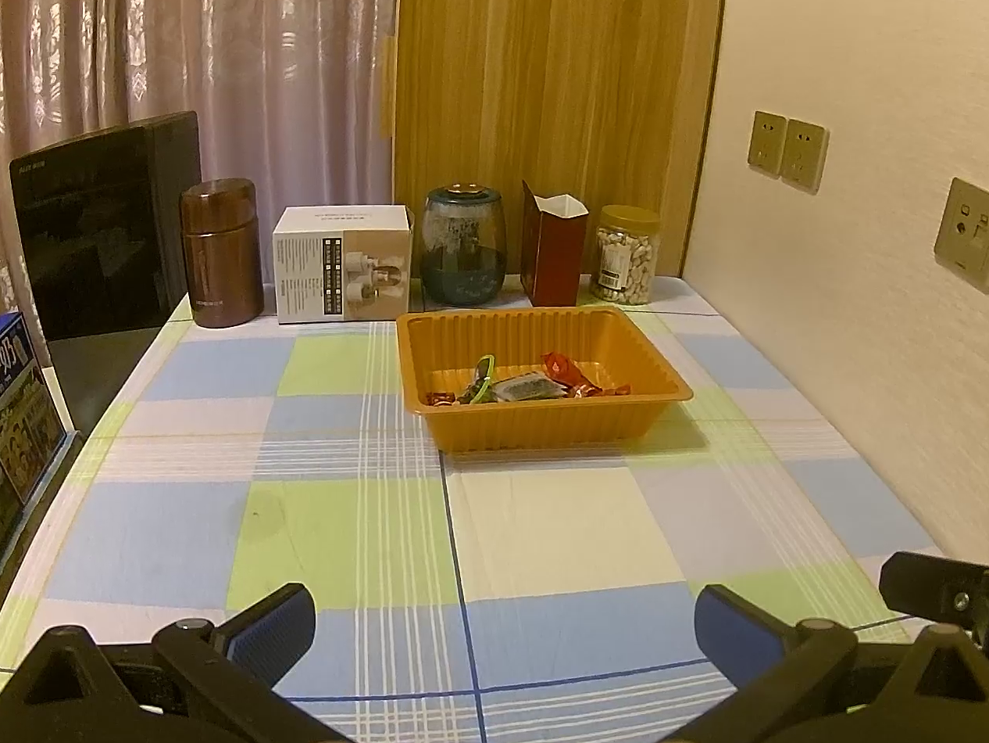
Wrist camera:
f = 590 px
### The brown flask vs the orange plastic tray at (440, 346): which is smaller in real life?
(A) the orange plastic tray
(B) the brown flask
(B)

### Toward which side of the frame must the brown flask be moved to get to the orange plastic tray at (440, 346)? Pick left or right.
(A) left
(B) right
(B)

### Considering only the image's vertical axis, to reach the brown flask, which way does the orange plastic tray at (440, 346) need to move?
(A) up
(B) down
(A)

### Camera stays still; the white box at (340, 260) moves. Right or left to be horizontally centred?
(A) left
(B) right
(B)

